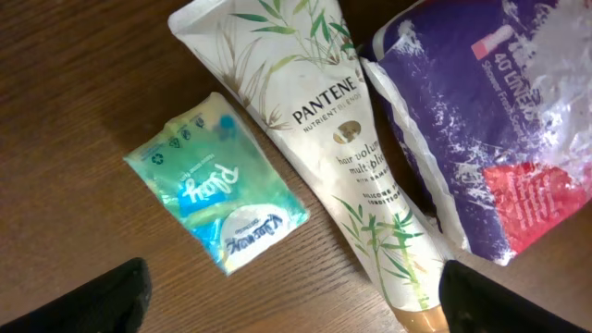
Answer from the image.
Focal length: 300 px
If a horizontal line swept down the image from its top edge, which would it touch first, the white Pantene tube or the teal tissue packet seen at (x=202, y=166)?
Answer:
The white Pantene tube.
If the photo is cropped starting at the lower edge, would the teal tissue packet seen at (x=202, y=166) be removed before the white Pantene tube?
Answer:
Yes.
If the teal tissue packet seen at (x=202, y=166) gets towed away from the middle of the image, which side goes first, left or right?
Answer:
Left.
